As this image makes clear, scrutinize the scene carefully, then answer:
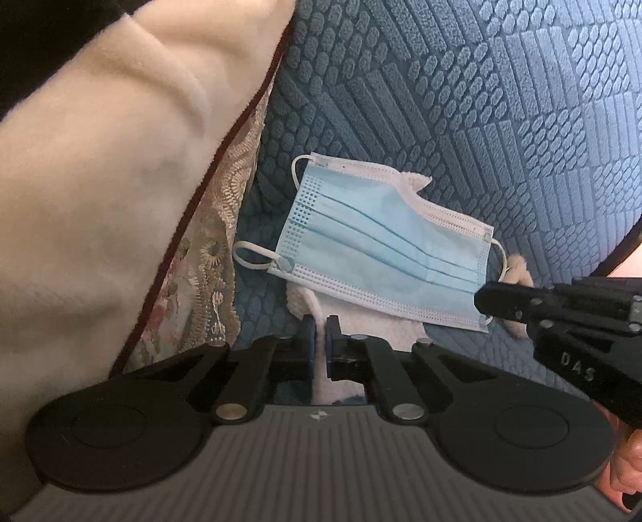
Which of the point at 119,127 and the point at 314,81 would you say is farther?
the point at 314,81

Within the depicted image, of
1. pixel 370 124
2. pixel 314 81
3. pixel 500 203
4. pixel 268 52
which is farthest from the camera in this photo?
pixel 500 203

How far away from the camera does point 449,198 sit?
0.708 ft

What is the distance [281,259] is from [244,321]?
4.1 cm

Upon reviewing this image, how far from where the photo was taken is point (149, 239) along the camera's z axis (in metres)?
0.081

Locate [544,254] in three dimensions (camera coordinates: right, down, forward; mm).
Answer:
(216, 3, 230)

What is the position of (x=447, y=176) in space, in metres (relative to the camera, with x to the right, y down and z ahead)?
(0.094, -0.056, 0.203)

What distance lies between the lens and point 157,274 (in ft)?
0.296

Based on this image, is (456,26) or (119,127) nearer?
(119,127)

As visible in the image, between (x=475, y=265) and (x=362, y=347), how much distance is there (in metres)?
0.172

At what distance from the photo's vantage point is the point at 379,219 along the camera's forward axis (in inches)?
7.20

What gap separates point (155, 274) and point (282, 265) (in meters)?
0.075

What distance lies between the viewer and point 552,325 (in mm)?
109

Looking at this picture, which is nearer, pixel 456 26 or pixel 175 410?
pixel 175 410

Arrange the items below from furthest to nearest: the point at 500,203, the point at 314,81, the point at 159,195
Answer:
the point at 500,203, the point at 314,81, the point at 159,195

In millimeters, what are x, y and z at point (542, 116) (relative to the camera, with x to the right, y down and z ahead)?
(155, -95, 151)

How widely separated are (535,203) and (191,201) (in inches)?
9.86

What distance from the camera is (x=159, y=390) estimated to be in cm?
6.0

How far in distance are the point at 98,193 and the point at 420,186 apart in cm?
20.2

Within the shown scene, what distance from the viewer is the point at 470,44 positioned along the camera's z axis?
131mm

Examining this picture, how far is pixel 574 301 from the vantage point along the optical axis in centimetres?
12.0

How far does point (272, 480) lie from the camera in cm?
3.9

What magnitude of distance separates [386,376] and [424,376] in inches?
0.60
